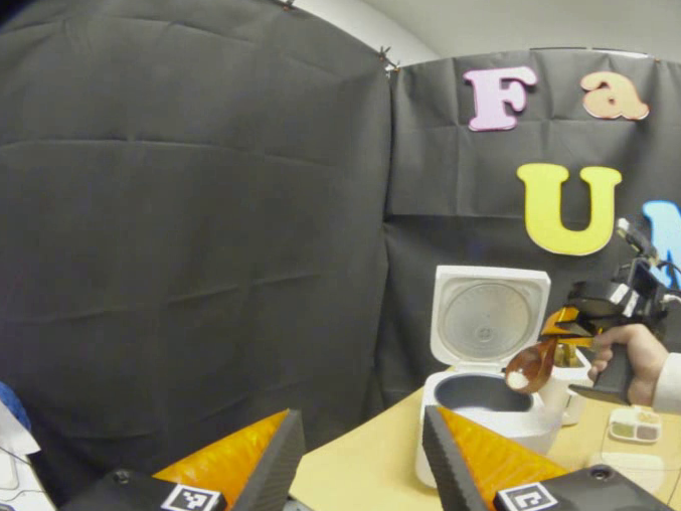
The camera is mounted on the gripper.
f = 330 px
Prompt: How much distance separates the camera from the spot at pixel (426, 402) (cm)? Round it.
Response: The camera is 54 cm from the spot at pixel (426, 402).

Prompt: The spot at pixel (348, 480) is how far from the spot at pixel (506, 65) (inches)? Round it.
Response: Close to 64 in.

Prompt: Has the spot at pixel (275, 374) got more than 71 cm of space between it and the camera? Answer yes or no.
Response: Yes

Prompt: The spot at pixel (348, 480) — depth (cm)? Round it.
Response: That's 47 cm.

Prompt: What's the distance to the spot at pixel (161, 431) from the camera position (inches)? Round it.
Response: 25 in, roughly.

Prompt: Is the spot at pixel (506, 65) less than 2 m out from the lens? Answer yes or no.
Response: Yes

